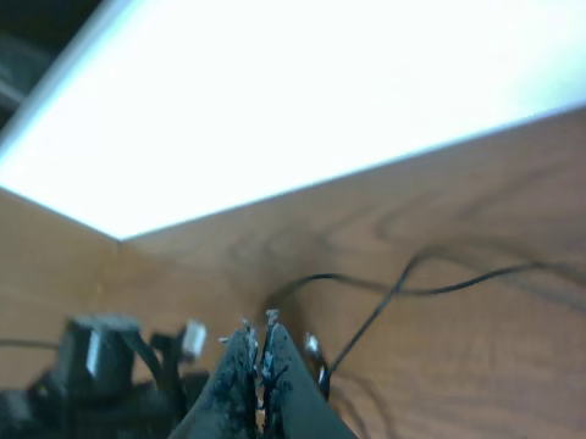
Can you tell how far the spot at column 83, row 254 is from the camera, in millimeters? Around 992 mm.
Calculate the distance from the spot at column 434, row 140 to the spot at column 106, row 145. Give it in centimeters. Around 51.9 cm.
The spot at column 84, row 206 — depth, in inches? Around 36.3 in.
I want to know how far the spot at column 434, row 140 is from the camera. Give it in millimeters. Around 522 mm.
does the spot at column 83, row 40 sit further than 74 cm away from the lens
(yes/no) No.
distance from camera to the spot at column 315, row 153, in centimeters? Around 58.4 cm.
